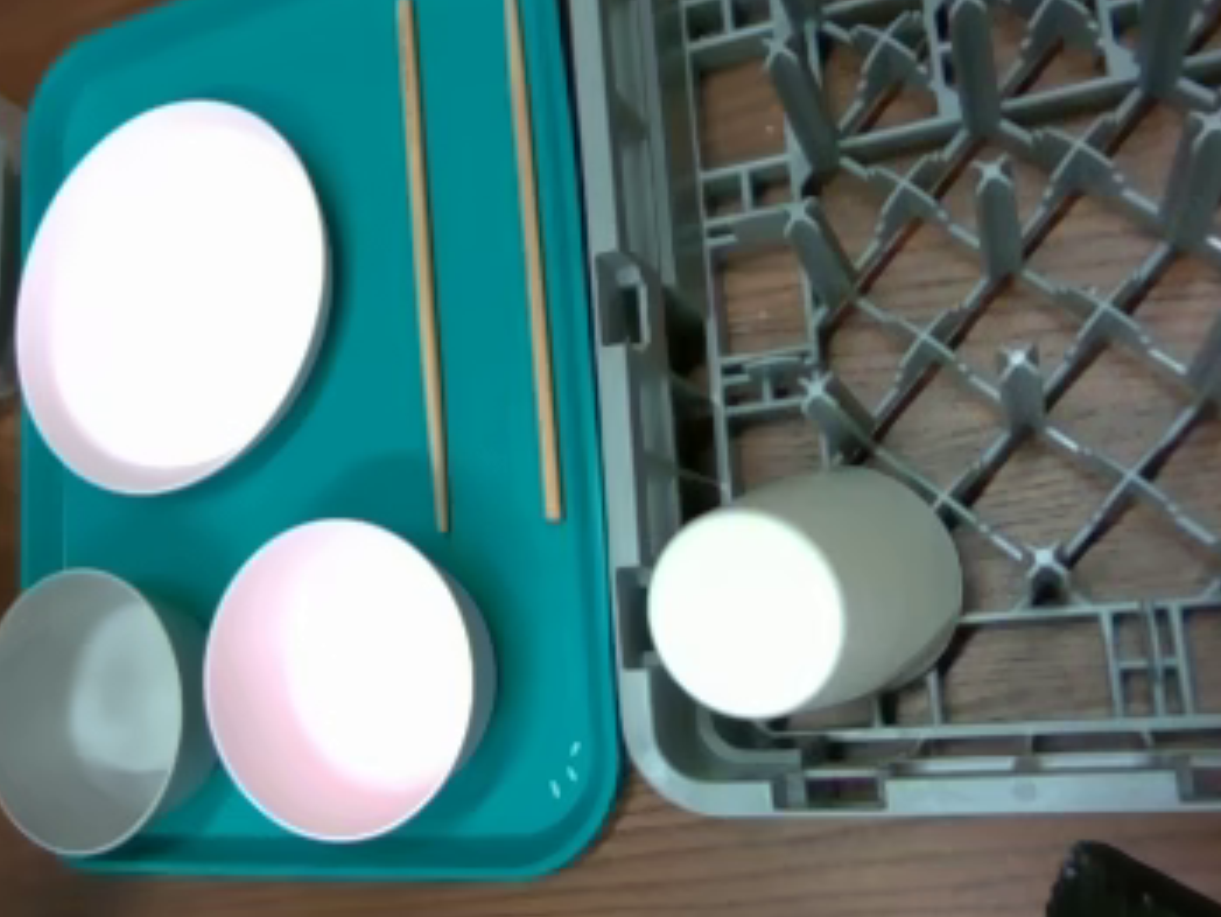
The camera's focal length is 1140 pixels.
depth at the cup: 29.6 cm
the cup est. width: 6.3 cm
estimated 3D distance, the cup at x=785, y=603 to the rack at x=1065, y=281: 16.4 cm
